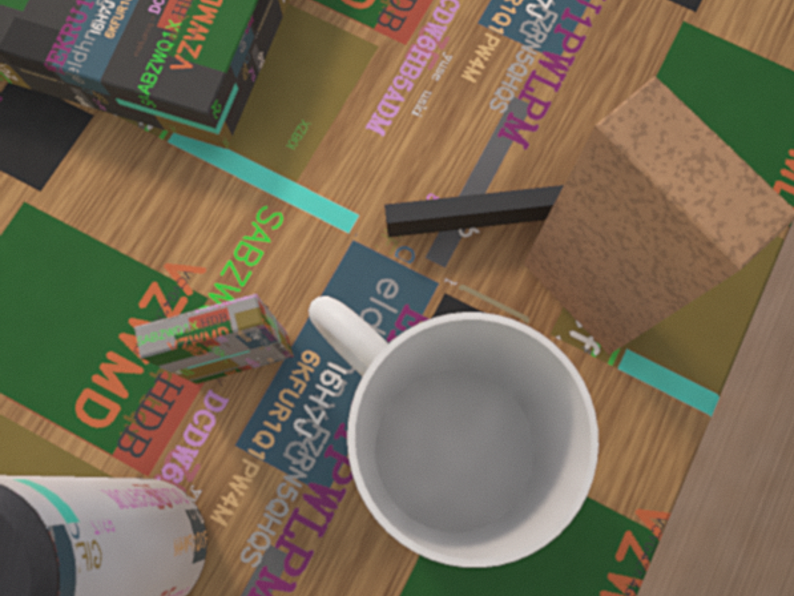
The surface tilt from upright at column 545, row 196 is 90°.
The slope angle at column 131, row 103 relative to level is 90°.
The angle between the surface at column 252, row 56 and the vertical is 0°.
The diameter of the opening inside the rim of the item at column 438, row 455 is 0.07 m.
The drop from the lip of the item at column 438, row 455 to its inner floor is 0.09 m.
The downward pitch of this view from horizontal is 76°.
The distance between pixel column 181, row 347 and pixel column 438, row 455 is 0.11 m.
